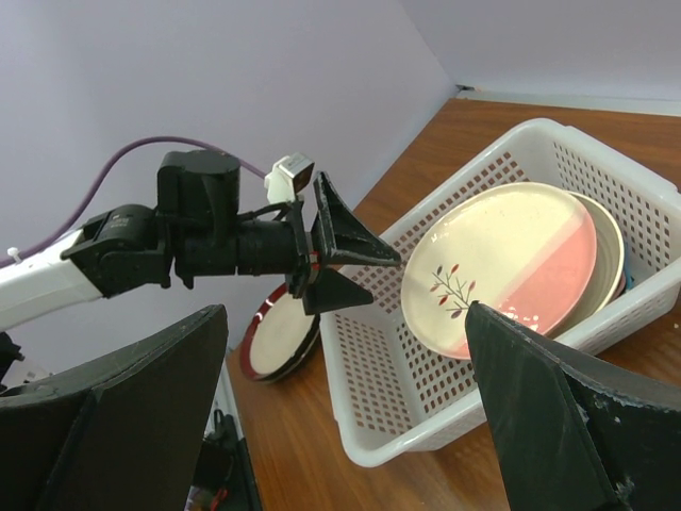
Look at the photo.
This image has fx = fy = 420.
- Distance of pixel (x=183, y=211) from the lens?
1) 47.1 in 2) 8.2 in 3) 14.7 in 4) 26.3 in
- 3
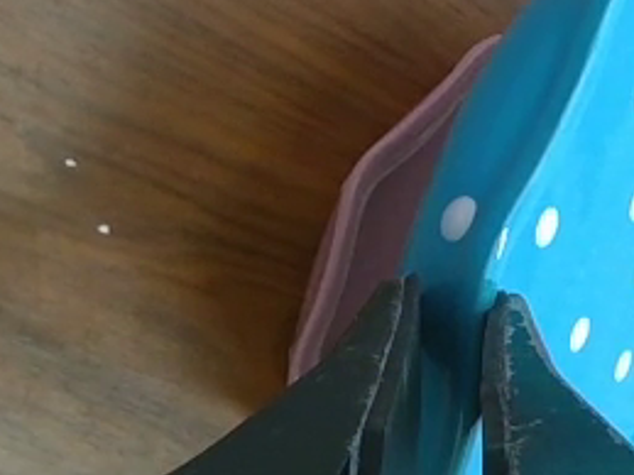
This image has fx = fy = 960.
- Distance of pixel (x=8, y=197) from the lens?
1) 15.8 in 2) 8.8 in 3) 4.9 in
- 2
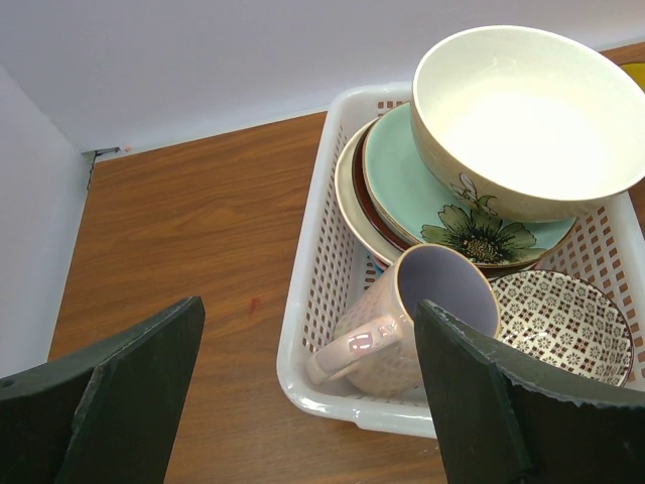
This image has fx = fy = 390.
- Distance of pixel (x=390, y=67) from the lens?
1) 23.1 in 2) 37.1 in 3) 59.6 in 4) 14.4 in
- 1
